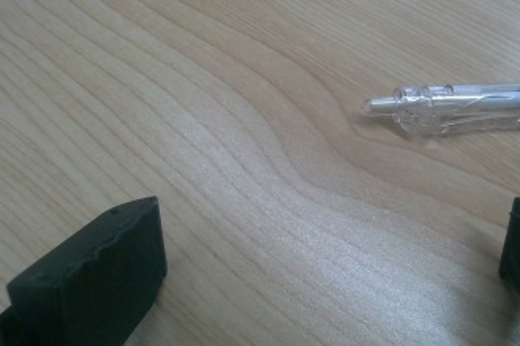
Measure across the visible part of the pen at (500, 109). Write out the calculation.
Physical span ~ 1.5 cm
Edge pixels: (499, 85), (501, 129)
Apparent span = sqrt((501 - 499)**2 + (129 - 85)**2) = 44 px
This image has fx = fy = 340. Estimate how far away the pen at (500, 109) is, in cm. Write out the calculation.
Depth = focal length * physical span / apparent span = 340 * 1.5 / 44 = 11.6 cm
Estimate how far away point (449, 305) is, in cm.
9.2
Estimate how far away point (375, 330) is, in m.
0.089
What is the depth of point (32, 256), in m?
0.098
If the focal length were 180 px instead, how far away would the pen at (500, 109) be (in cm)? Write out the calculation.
Depth = focal length * physical span / apparent span = 180 * 1.5 / 44 = 6.1 cm
